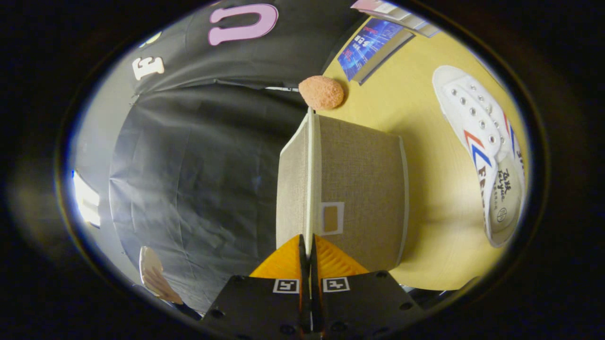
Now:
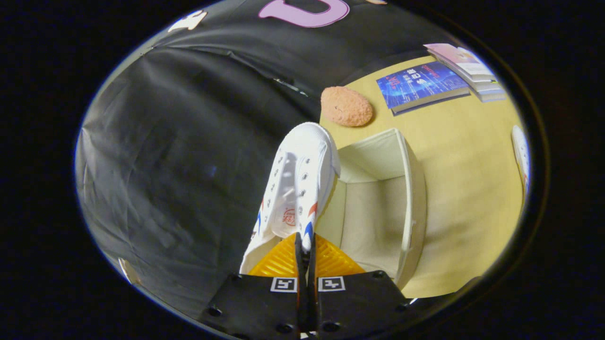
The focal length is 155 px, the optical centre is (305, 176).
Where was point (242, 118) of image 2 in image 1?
[249, 130]
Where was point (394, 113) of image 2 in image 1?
[359, 83]
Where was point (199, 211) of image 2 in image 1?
[236, 212]
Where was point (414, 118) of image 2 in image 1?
[376, 81]
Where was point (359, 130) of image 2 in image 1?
[341, 108]
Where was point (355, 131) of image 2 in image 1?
[338, 111]
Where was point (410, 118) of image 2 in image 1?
[372, 83]
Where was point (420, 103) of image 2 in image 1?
[375, 64]
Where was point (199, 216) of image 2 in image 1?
[237, 215]
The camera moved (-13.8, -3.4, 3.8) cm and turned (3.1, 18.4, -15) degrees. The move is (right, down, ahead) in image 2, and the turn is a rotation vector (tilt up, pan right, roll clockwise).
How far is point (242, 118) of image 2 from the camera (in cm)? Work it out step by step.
Same point in image 1: (249, 130)
Lens distortion: too large to triangulate
Depth ≈ 51.0 cm
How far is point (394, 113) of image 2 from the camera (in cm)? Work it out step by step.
Same point in image 1: (359, 83)
Lens distortion: too large to triangulate
Depth ≈ 33.3 cm
